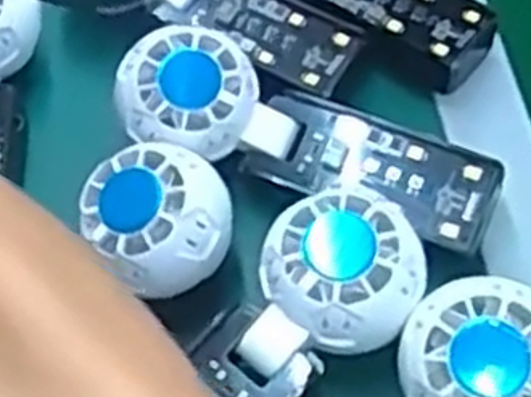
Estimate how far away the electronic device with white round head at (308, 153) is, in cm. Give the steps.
Endpoints: (118, 66), (497, 200)
Physical size ≈ 17.2 cm
Size in pixels = √((497 - 118)² + (200 - 66)²) = 402 px
Focal length ≈ 1080 px
Depth = focal length · physical size / size in pixels = 1080 · 17.2 / 402 = 46.2 cm
